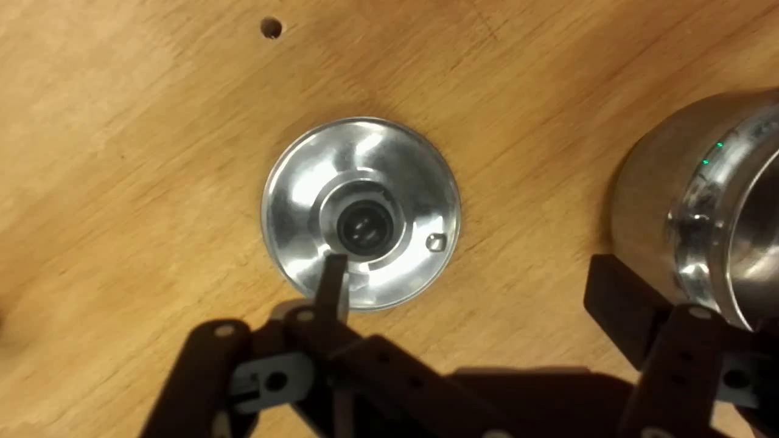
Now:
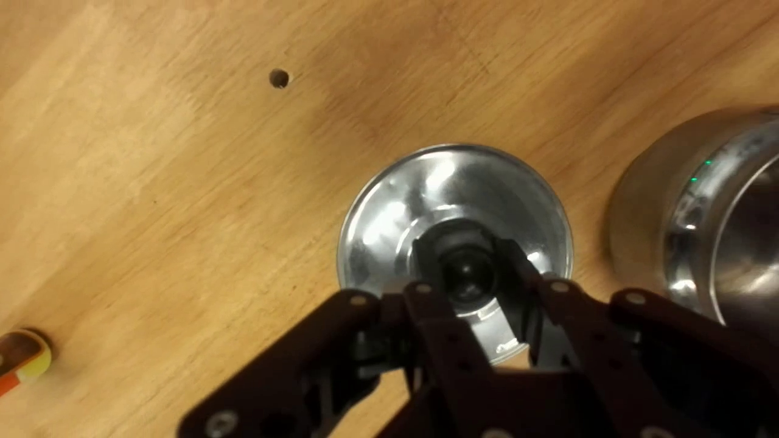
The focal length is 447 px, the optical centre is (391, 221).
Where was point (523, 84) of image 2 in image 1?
[532, 54]
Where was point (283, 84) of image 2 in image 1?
[276, 34]
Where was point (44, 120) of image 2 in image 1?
out of view
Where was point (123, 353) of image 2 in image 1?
[77, 327]
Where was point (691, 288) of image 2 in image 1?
[704, 272]
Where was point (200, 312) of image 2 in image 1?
[169, 284]
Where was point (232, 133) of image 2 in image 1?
[215, 85]
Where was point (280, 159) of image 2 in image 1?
[267, 118]
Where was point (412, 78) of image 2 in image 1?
[416, 39]
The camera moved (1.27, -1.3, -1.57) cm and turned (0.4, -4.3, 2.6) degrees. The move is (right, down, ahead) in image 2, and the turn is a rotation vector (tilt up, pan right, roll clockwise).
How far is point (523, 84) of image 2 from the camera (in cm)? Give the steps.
Same point in image 1: (532, 54)
Lens distortion: small
With the camera's turn undone = (532, 54) rotated by (-0.4, 4.3, -2.6) degrees = (561, 46)
Parallax in x = 561 − 523 = 38 px
Pixels from centre = 561 − 391 = 170 px
Depth = (focal length × move right − pixels from centre × move ahead) ÷ parallax = (447 × 1.27 − 170 × (-1.57)) ÷ 38 = (567.69 − (-266.9)) ÷ 38 = 834.59 ÷ 38 = 22.0 cm
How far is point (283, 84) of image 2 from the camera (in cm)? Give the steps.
Same point in image 1: (276, 34)
Lens distortion: small
With the camera's turn undone = (276, 34) rotated by (-0.4, 4.3, -2.6) degrees = (303, 45)
Parallax in y = 45 − 84 = -39 px
Pixels from centre = 45 − 221 = -176 px
Depth = (focal length × move down − pixels from centre × move ahead) ÷ parallax = (447 × (-1.3) − (-176) × (-1.57)) ÷ (-39) = (-581.1 − 276.32) ÷ (-39) = -857.42 ÷ (-39) = 22.0 cm
